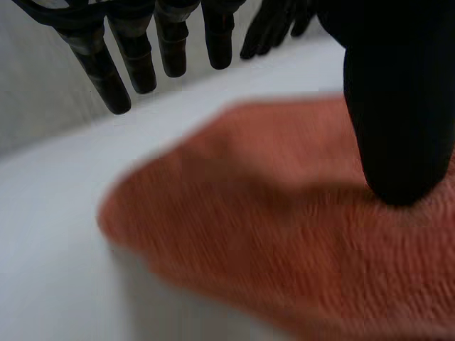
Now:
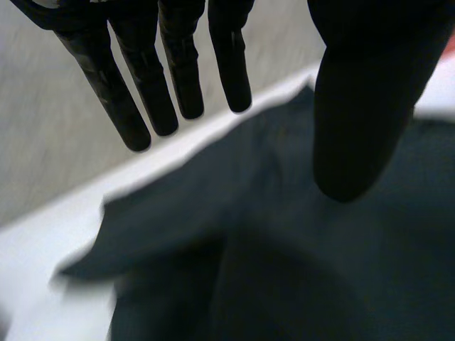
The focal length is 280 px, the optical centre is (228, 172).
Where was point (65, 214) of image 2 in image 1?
out of view
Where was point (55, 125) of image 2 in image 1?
out of view
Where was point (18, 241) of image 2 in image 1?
out of view
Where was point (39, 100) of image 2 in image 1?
out of view
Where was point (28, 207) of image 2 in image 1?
out of view
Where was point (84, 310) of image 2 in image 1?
out of view
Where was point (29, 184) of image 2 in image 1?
out of view
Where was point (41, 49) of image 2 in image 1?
out of view
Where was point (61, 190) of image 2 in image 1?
out of view
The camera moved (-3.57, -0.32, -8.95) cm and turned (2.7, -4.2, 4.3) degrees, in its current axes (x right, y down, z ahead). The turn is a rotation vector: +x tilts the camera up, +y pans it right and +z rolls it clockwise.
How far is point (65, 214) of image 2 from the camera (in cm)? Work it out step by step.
In image 1: out of view, so can't triangulate
Depth ≈ 54.6 cm
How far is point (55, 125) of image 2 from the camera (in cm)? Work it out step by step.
In image 1: out of view, so can't triangulate
Depth ≈ 59.3 cm
